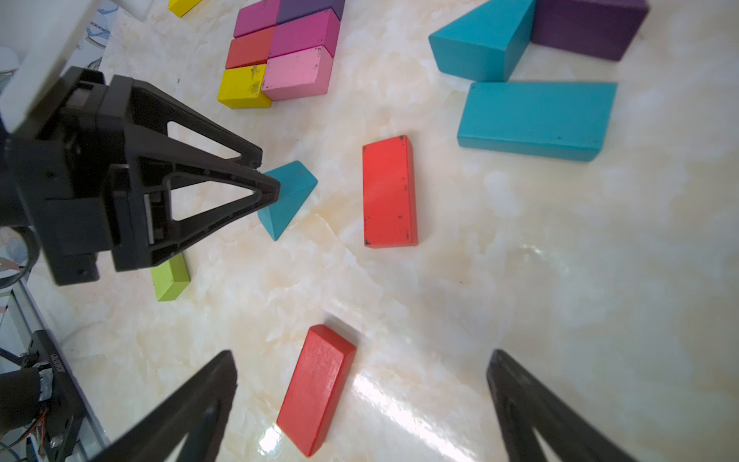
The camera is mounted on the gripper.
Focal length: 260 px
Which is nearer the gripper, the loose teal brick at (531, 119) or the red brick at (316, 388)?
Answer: The red brick.
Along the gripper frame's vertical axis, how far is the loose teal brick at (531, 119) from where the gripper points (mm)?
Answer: Up by 73 mm.
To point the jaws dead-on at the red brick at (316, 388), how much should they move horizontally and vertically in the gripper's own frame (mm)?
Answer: Left by 27 mm, down by 63 mm.
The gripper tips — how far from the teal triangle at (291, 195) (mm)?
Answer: 127 mm.
